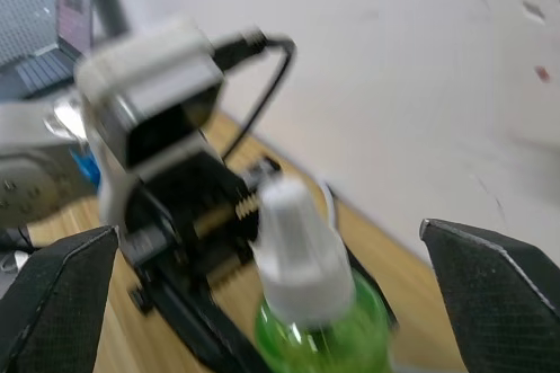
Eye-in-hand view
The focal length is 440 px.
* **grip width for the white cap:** 0.027 m
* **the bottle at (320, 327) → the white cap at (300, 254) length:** 0.032 m
